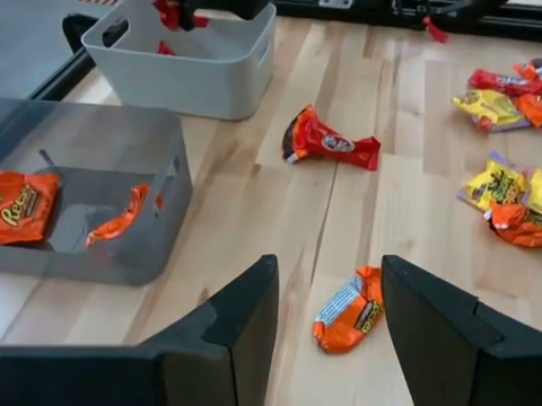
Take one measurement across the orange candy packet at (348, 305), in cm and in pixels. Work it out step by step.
True size ≈ 3.8 cm
Opposite edges: (334, 293), (373, 328)
Size in the image = √((373 − 334)² + (328 − 293)²) = 52 px
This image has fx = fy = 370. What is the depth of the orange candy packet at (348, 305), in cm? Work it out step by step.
Distance = focal length × true size / size in the image = 370 × 3.8 / 52 = 27.0 cm
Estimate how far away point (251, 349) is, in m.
0.070
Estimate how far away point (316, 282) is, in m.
0.304
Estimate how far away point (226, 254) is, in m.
0.321
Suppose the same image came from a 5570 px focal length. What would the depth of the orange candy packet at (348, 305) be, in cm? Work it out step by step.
Distance = focal length × true size / size in the image = 5570 × 3.8 / 52 = 407.0 cm
